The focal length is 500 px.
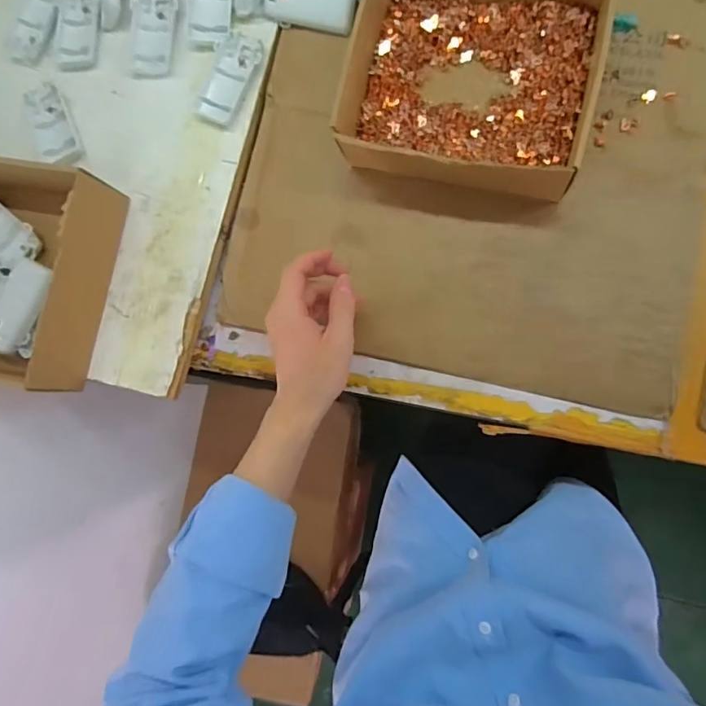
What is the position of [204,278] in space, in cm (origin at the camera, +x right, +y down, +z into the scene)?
(-14.3, -7.3, 50.4)

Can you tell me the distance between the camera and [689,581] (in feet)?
3.478

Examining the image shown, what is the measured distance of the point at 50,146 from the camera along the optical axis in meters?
0.537

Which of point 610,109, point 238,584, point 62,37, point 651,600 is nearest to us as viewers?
point 238,584

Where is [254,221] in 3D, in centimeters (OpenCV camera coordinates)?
(-9.7, -13.3, 51.1)

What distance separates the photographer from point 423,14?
456 mm

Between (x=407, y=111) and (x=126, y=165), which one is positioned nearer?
(x=407, y=111)

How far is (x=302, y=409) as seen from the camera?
1.338ft

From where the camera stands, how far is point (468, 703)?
42.9 centimetres

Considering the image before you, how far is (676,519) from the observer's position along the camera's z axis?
108.7 centimetres

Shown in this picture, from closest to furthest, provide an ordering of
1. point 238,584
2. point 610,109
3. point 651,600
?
point 238,584 → point 610,109 → point 651,600

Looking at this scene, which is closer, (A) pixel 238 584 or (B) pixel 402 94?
(A) pixel 238 584

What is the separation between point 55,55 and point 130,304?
29.1cm

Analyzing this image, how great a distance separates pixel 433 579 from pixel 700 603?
3.033 feet

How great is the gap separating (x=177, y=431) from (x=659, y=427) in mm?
723

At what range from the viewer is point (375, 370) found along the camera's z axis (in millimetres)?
477

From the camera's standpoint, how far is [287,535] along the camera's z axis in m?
0.417

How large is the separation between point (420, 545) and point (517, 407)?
17.6cm

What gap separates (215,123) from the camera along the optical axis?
20.03 inches

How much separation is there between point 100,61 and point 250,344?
34.3 centimetres

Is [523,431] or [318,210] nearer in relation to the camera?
[523,431]

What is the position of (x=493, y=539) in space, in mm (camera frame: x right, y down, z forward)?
(139, 183, 488)

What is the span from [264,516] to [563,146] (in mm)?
388
